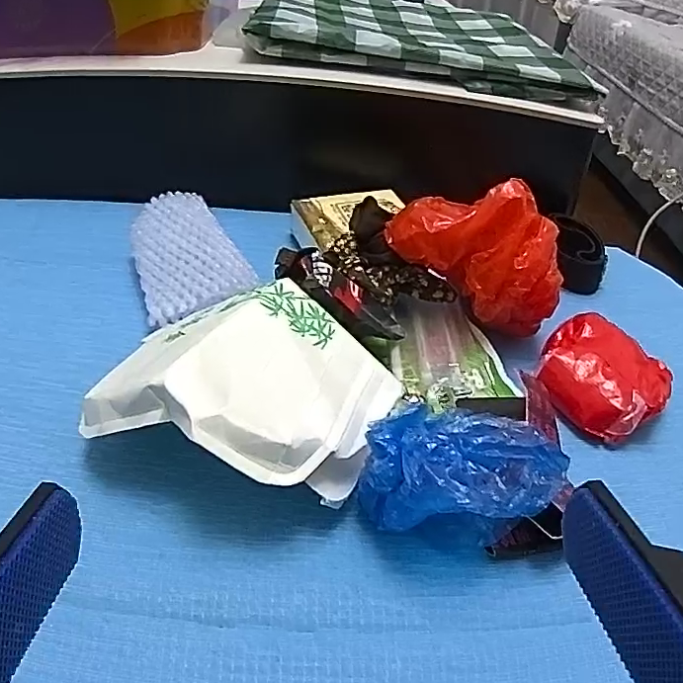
**Starting at the low cabinet at [225, 116] in the picture, would you move down or up to reach the pale bumpy roll?
A. down
B. up**
A. down

**Keeping the loose red bag at [482, 254] where it is, which way must the low cabinet at [225, 116] be moved to reach it, right or left?
A. right
B. left**
A. right

**The loose red bag at [482, 254] is where the white foam box at [255, 383] has to end up. Which way does it move, left or right?
A. left
B. right**
B. right

**If the blue plastic bag at [458, 468] stays put, does the loose red bag at [482, 254] need a nudge closer to the camera or farther from the camera to meet it?
A. closer
B. farther**
A. closer

**Which way sideways should the blue plastic bag at [458, 468] move so that it sits halfway across the photo horizontally?
A. right
B. left**
B. left

**In the image, is the pale bumpy roll up or down from the blue plastic bag at [458, 468]?
A. up
B. down**
A. up

